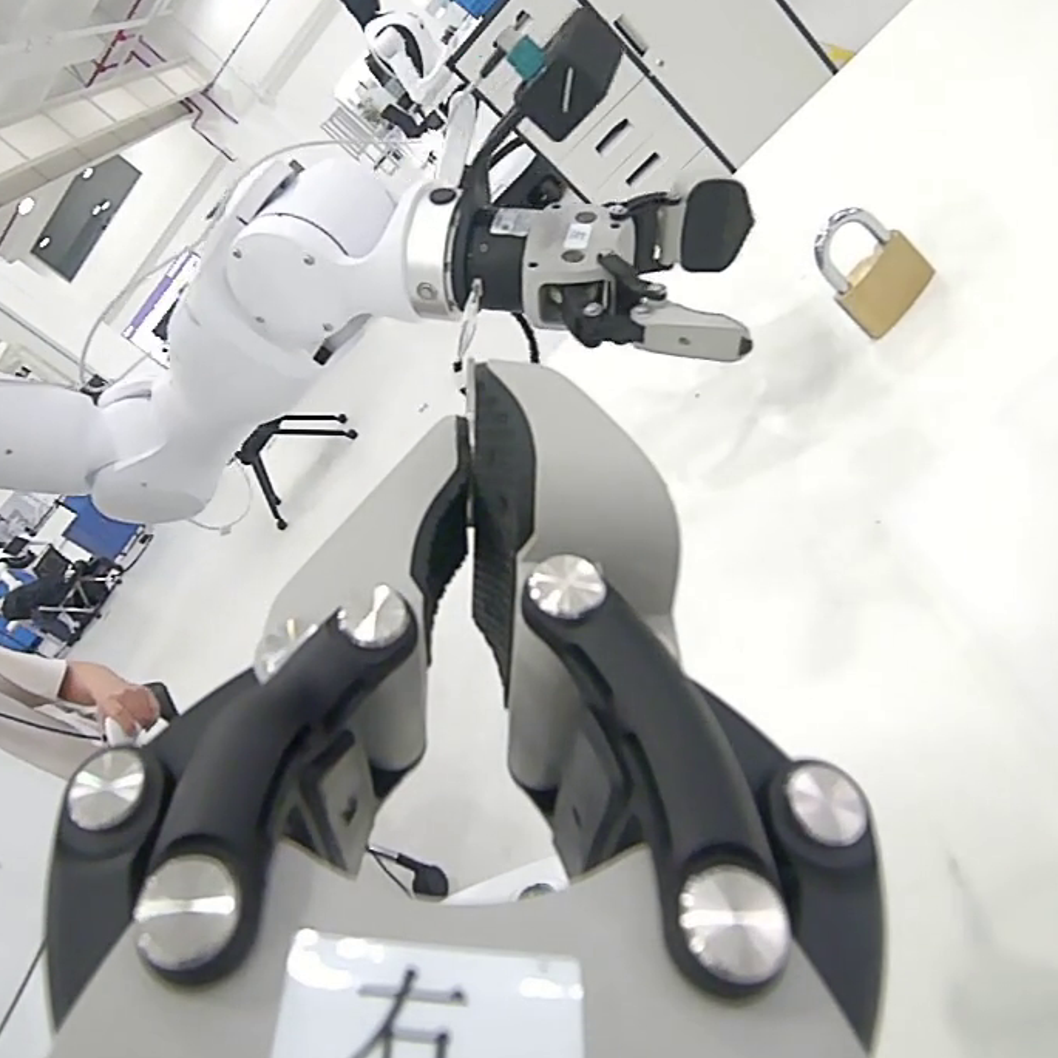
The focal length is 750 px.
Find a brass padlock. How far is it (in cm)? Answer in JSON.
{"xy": [887, 283], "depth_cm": 35.7}
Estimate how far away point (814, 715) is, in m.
0.276
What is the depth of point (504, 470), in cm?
10.8
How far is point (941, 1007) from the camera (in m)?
0.191
